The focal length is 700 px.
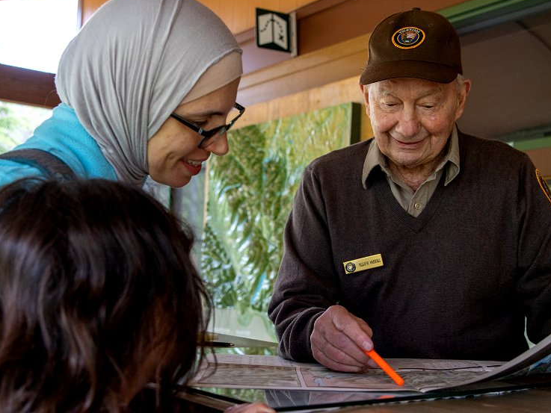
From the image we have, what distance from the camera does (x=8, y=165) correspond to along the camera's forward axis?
3.55ft

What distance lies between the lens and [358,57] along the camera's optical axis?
12.8 ft

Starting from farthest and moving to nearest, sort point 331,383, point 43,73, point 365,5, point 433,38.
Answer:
point 43,73 → point 365,5 → point 433,38 → point 331,383

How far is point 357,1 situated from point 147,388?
3.20 meters

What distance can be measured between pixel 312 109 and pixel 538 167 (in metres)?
1.50

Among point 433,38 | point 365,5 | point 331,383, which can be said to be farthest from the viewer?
point 365,5

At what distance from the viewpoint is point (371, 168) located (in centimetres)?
195

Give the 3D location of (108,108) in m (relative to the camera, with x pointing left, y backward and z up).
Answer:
(0.31, -1.29, 0.18)

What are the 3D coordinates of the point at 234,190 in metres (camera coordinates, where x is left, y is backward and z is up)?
(0.28, -4.76, 0.11)

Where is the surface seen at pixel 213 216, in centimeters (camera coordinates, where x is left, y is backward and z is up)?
(44, -497, -7)

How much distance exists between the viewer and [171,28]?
1326 millimetres

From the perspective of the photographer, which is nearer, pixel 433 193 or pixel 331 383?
pixel 331 383

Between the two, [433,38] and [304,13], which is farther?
[304,13]

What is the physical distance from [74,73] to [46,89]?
202 inches

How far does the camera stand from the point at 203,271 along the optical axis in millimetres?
5078

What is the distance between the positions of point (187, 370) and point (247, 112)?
3.81 m

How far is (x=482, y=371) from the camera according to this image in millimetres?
1400

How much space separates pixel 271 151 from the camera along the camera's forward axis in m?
4.40

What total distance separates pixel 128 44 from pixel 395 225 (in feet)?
2.99

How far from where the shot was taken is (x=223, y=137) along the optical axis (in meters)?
1.43

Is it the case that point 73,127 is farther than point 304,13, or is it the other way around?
point 304,13

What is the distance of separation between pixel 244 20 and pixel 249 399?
165 inches

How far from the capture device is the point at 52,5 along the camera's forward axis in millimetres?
16868
